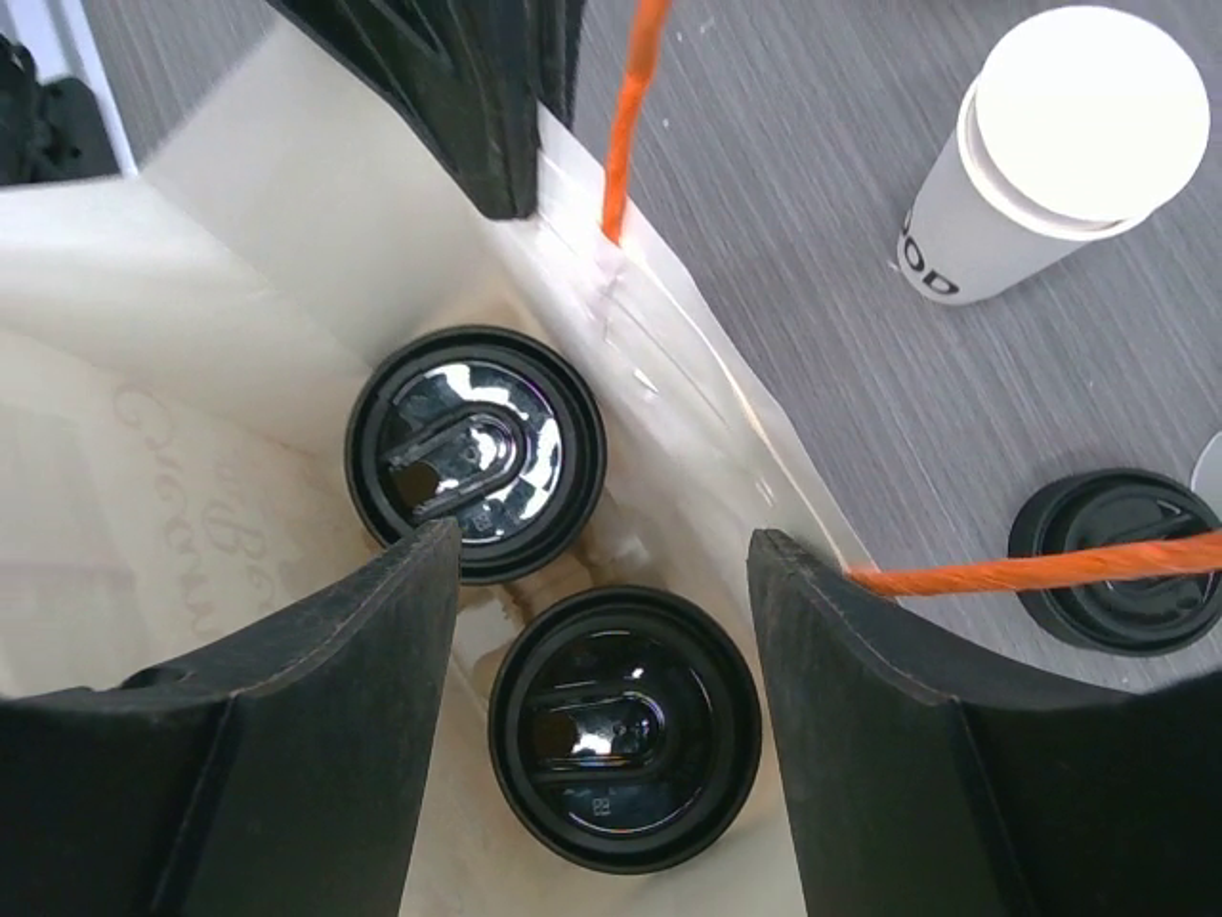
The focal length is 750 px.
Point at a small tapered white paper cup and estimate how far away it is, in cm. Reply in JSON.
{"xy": [1060, 144], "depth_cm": 28.1}
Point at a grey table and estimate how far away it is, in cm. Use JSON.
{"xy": [841, 251], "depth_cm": 40.9}
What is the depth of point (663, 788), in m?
0.233
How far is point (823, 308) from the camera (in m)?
0.403
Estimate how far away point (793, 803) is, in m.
0.115
